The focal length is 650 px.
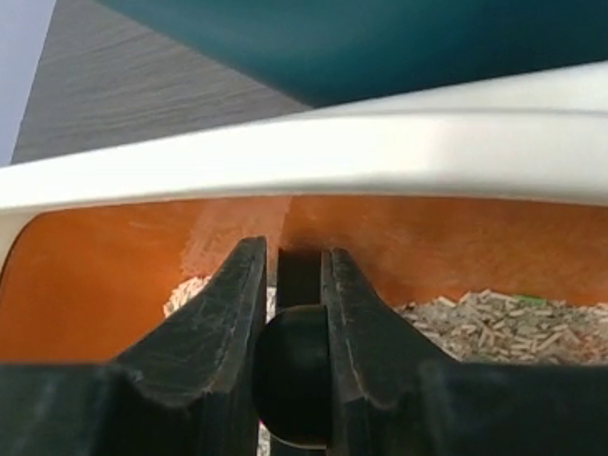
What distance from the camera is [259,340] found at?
0.109 m

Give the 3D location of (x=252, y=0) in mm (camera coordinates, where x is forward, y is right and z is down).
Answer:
(154, -12, -55)

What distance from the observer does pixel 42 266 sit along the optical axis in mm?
301

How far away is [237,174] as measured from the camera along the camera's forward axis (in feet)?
0.408

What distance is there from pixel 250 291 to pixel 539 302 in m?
0.157

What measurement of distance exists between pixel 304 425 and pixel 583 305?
6.10 inches

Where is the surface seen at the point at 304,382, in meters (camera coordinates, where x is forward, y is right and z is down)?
(0.105, 0.000, 0.024)

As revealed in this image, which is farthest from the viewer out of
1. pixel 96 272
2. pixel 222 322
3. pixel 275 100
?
pixel 275 100

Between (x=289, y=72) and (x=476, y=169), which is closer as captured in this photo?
(x=476, y=169)

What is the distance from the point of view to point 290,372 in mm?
105

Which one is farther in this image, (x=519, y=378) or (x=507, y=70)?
(x=507, y=70)

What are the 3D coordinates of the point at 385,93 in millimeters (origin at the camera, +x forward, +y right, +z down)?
(207, 26, -43)

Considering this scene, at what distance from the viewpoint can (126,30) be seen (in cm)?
49.8

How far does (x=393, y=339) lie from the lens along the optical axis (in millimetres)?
91

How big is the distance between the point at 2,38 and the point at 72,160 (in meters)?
0.555

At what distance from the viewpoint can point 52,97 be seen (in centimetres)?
54.9

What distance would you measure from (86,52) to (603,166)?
506 millimetres

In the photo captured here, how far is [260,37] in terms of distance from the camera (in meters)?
0.174

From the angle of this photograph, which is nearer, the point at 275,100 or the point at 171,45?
the point at 275,100

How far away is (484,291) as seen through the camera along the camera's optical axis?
0.808ft

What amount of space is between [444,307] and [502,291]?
26 millimetres

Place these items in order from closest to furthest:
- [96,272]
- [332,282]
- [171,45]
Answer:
[332,282] → [96,272] → [171,45]
